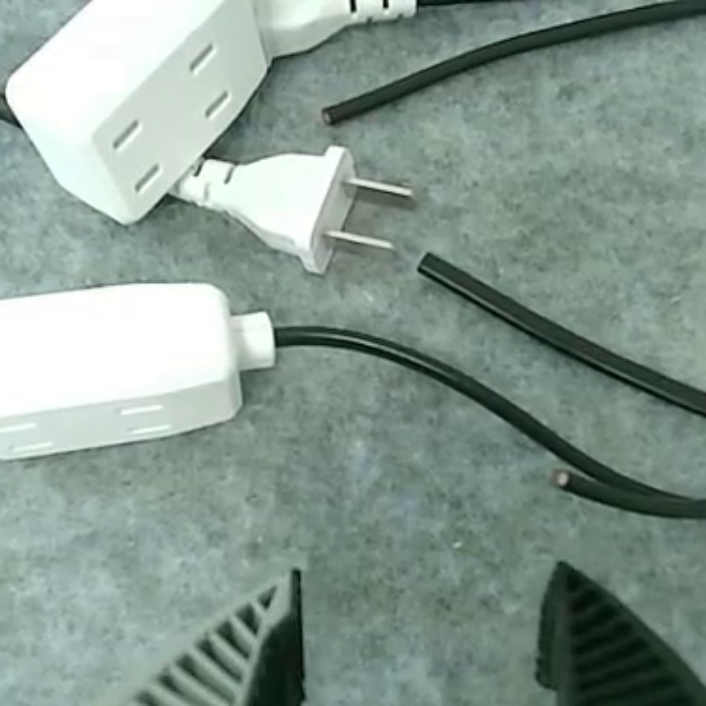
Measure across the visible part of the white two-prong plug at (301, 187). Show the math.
True span ≈ 2.1 cm
Edges: (269, 244), (319, 156)
Apparent span = √((319 - 269)² + (244 - 156)²) = 101 px
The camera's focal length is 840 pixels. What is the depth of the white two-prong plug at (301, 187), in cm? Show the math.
Distance = focal length × true span / apparent span = 840 × 2.1 / 101 = 17.5 cm
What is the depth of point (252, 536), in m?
0.167
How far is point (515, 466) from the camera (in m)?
0.173
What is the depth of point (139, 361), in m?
0.147
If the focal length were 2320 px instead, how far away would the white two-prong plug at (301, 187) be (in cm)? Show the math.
Distance = focal length × true span / apparent span = 2320 × 2.1 / 101 = 48.2 cm
